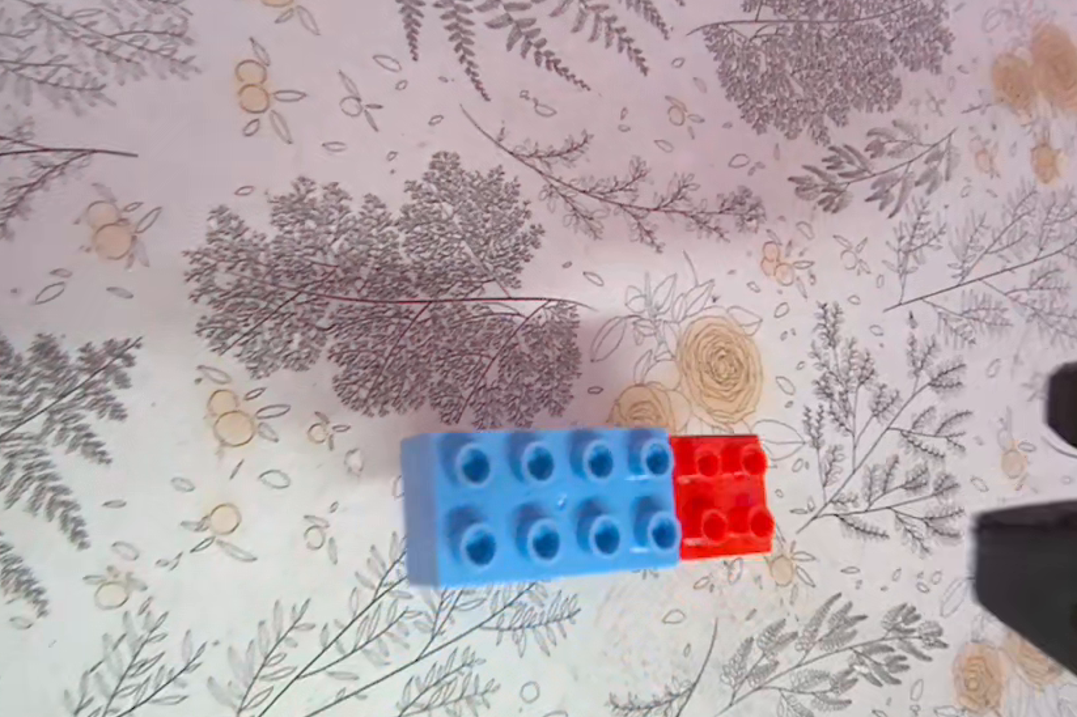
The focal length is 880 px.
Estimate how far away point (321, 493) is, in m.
0.260
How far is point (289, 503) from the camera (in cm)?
25.6
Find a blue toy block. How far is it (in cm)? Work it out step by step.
Position in the image: (588, 508)
Opposite edges: (405, 513), (675, 499)
Size in pixels = sqrt((675 - 405)**2 + (513 - 499)**2) = 270 px
Physical size ~ 6.6 cm
Distance = focal length * physical size / size in pixels = 880 * 6.6 / 270 = 21.5 cm
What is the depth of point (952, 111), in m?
0.407
